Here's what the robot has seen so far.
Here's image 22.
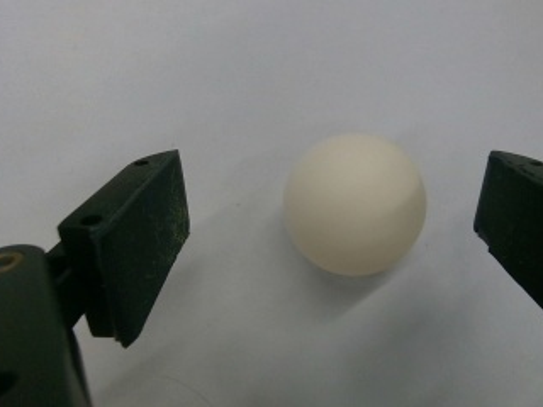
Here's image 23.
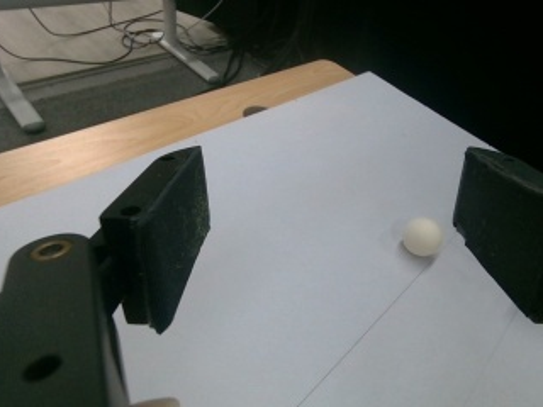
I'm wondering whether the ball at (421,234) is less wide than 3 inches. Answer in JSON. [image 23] {"estimate": true}
